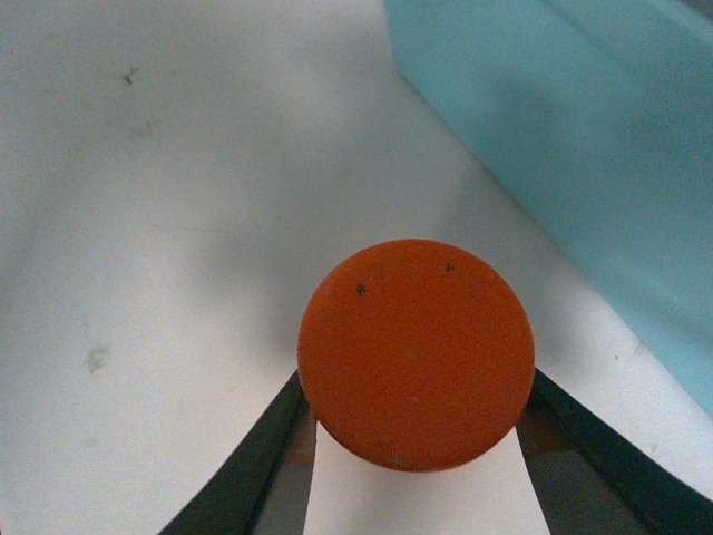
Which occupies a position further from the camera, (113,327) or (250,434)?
(113,327)

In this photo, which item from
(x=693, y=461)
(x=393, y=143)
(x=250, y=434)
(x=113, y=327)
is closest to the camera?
(x=250, y=434)

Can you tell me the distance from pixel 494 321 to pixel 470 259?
0.012m

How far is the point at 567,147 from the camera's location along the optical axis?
12.8cm

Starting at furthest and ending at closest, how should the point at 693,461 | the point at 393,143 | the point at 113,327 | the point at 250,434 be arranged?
the point at 393,143 > the point at 113,327 > the point at 693,461 > the point at 250,434

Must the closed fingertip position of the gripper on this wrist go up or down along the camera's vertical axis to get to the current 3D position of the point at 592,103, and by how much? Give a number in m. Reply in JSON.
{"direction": "up", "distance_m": 0.063}

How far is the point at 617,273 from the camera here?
0.149m

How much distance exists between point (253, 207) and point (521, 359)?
0.473 ft

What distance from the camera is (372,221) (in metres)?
0.187

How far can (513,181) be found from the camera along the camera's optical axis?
17.6 cm

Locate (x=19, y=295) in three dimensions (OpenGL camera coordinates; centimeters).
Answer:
(-14.6, -1.0, -19.0)

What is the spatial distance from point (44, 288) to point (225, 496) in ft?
0.567

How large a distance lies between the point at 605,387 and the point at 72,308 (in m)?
0.211

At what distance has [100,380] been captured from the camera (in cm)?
17.2

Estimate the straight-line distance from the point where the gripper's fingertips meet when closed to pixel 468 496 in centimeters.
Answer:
7.6

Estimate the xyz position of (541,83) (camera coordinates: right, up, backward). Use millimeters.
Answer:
(50, 51, -119)

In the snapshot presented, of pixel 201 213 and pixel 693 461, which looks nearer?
pixel 693 461

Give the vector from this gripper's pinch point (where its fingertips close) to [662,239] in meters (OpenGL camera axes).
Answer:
(0.073, 0.031, -0.015)

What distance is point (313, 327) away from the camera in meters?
0.081

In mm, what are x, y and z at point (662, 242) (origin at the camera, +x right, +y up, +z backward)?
(81, 8, -117)

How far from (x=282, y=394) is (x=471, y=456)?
0.035 meters

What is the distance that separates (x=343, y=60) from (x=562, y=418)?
7.83 inches

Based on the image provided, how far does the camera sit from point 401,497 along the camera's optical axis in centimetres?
14.9

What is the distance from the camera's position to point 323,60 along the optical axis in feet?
0.723

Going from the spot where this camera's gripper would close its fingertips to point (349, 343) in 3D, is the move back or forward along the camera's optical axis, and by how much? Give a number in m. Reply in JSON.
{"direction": "back", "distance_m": 0.021}

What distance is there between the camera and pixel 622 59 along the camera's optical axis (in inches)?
3.50
